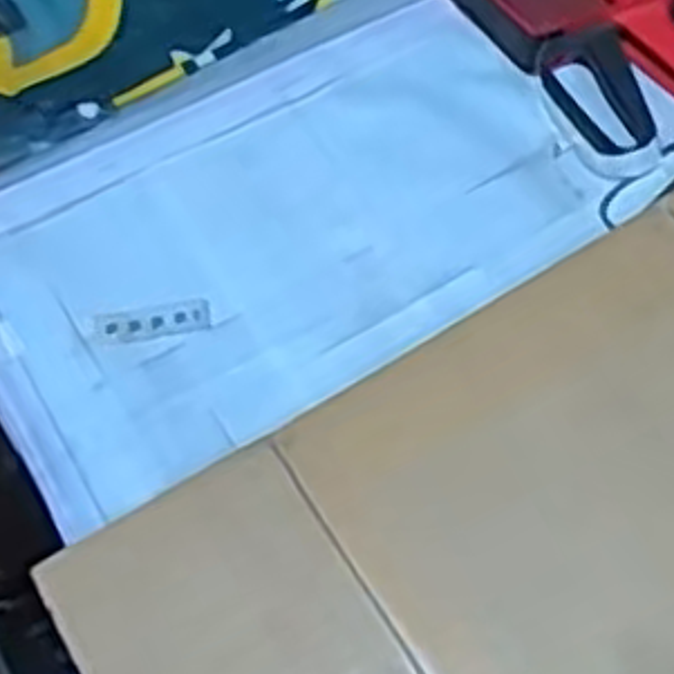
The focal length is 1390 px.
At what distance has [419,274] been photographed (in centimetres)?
76.9

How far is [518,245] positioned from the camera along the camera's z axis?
770 millimetres

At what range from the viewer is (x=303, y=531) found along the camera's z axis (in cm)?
68.2

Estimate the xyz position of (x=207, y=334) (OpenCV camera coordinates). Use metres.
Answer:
(-0.069, -0.002, 0.759)

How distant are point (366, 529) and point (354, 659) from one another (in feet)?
0.218

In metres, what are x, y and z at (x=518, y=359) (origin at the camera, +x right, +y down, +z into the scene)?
(0.094, 0.012, 0.722)

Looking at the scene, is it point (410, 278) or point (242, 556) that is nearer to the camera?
point (242, 556)

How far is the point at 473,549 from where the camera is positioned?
2.237 feet

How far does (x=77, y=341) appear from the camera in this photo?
2.475 ft

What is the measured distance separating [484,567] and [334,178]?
0.824 ft

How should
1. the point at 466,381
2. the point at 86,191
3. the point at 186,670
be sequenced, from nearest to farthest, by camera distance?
the point at 186,670 < the point at 466,381 < the point at 86,191

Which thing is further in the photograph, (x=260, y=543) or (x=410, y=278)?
(x=410, y=278)

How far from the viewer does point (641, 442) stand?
68.6 centimetres

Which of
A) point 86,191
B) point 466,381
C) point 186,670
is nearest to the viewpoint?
point 186,670

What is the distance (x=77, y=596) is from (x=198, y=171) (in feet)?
0.846

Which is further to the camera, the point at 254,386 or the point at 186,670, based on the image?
the point at 254,386

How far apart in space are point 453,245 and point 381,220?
0.045 meters

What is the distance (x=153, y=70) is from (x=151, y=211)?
0.123 meters

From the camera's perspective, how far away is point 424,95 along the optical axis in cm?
83.7

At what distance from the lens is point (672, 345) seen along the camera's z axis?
2.294 ft

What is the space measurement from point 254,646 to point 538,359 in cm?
20.0

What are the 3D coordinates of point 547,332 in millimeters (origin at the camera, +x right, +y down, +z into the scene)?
(110, -2, 726)

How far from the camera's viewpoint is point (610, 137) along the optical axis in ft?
2.680
